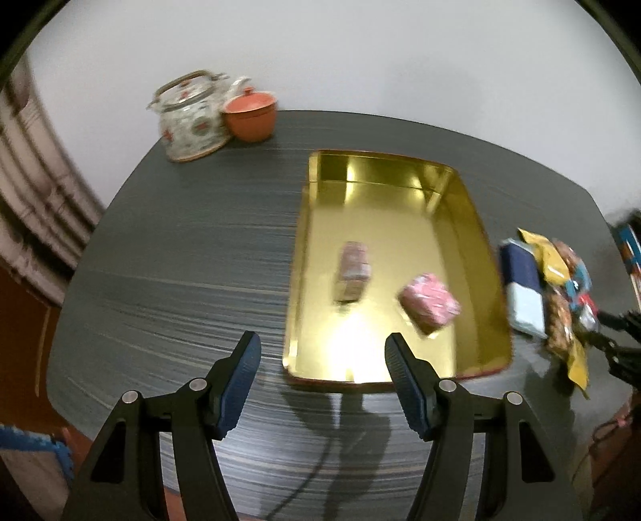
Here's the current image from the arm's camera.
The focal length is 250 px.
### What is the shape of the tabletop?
The tabletop is a broad shape with rounded corners and curved edges.

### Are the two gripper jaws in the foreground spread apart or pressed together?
Spread apart

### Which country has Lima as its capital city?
Peru

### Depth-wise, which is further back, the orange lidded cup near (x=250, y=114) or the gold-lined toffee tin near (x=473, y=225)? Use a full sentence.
For the orange lidded cup near (x=250, y=114) versus the gold-lined toffee tin near (x=473, y=225), the deeper object is the orange lidded cup.

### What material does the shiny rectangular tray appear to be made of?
Metal

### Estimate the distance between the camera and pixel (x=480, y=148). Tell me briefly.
The camera is separated from pixel (x=480, y=148) by 37.5 centimetres.

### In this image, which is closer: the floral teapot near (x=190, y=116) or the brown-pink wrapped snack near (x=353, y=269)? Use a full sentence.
Between the floral teapot near (x=190, y=116) and the brown-pink wrapped snack near (x=353, y=269), the one closer to the camera is the brown-pink wrapped snack.

